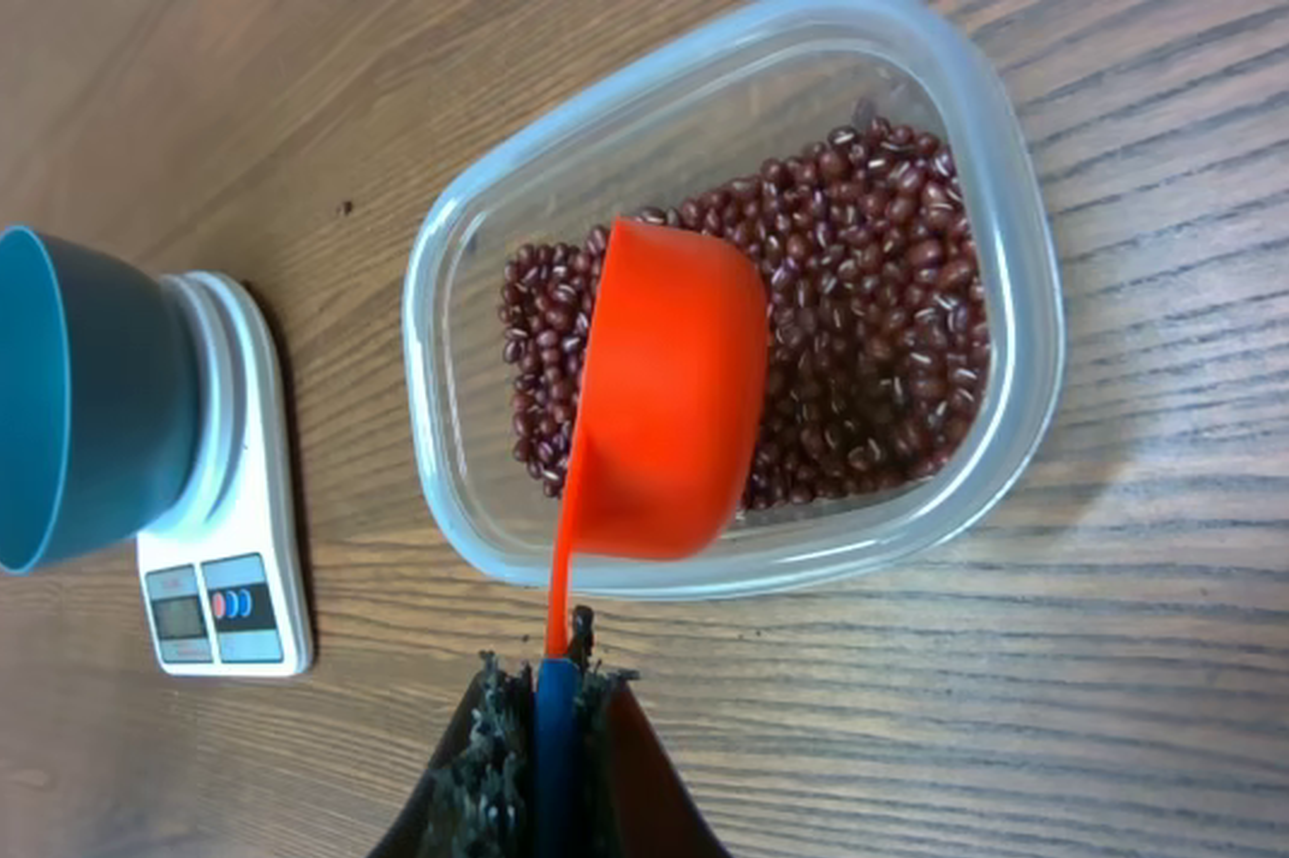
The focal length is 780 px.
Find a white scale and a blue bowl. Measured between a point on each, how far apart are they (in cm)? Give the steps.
White scale: pixel (222, 578), depth ~ 40.7 cm
Blue bowl: pixel (82, 352), depth ~ 32.5 cm
Offset across the image ~ 11.2 cm
Depth offset = 40.7 - 32.5 = 8.2 cm
Distance = sqrt(offset across the image**2 + depth offset**2) = sqrt(11.2**2 + 8.2**2) = 13.9 cm
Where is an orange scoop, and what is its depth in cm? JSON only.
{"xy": [664, 433], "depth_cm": 12.4}
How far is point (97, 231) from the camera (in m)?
0.584
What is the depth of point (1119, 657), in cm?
17.9
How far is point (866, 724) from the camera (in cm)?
21.6
